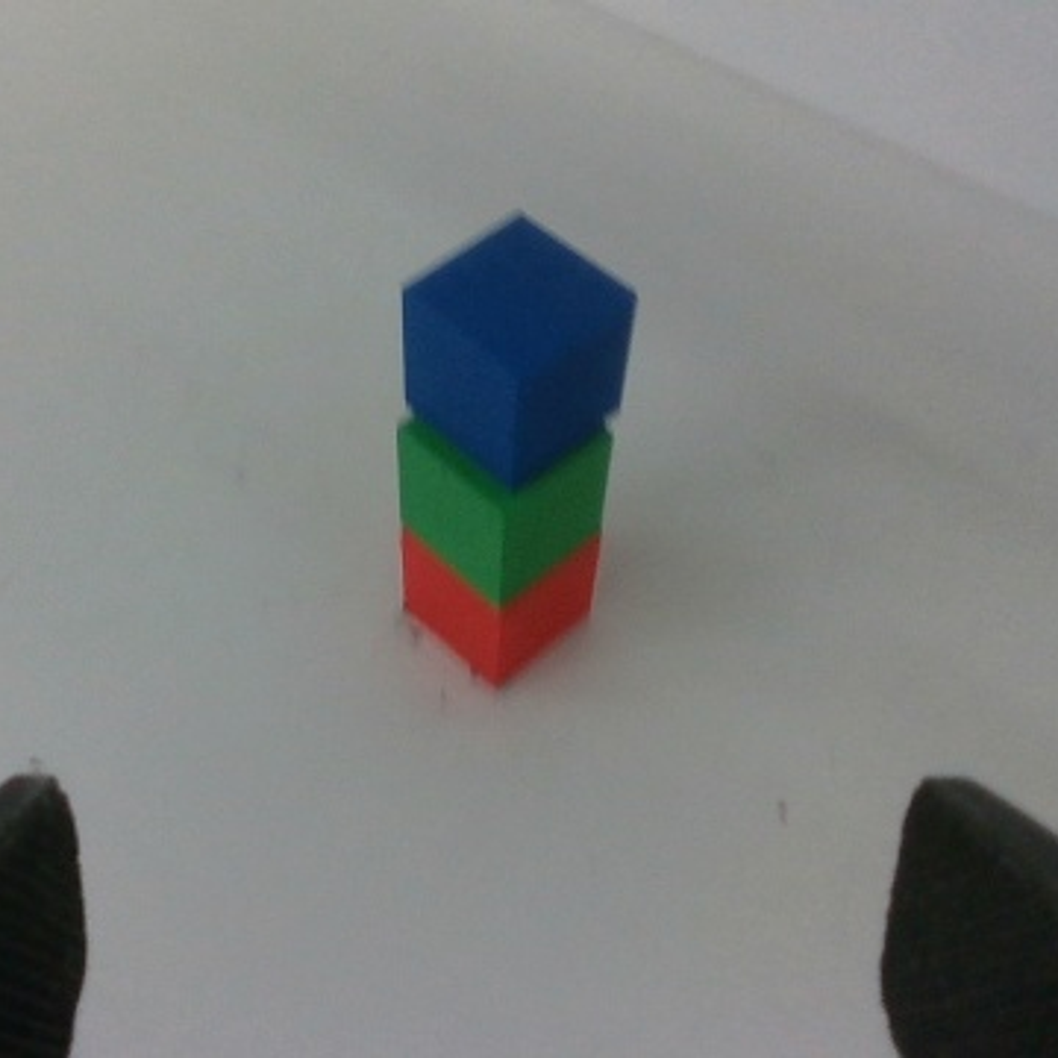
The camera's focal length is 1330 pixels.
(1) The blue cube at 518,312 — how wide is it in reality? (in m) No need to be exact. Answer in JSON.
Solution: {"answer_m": 0.07}
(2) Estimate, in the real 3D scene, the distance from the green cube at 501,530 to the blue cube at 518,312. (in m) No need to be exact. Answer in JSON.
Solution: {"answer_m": 0.07}
